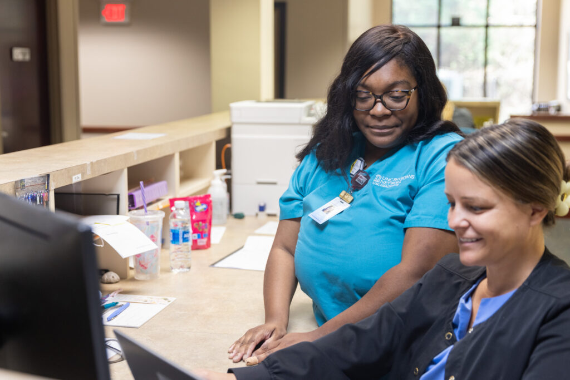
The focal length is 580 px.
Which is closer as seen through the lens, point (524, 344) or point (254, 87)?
point (524, 344)

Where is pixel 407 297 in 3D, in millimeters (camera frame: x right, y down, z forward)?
(238, 210, 1132)

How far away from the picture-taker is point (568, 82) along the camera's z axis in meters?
8.78

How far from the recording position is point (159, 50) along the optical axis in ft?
24.1

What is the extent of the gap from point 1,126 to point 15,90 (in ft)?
1.22

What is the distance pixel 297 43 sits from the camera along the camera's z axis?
7.66 m

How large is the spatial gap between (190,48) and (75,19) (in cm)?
233

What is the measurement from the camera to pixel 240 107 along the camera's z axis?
2.71 meters

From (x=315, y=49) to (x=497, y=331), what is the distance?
6979 mm

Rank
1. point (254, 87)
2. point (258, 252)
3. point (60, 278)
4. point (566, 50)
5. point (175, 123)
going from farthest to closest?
point (566, 50), point (254, 87), point (175, 123), point (258, 252), point (60, 278)

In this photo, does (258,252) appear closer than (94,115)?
Yes

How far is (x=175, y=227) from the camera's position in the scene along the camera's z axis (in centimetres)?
189

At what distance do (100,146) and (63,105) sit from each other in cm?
332

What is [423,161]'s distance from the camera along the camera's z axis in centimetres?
133

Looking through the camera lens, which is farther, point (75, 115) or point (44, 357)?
point (75, 115)

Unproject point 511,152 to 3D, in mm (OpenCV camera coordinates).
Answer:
(358, -59, 919)

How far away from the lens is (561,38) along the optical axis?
31.3ft

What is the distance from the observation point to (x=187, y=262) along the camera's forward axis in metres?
1.88

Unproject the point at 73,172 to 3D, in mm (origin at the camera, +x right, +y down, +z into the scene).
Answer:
(-558, -46, 1539)

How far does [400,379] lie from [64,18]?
15.5 ft

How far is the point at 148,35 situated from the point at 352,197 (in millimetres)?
6546

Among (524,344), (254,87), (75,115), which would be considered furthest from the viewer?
(75,115)

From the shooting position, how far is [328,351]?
43.6 inches
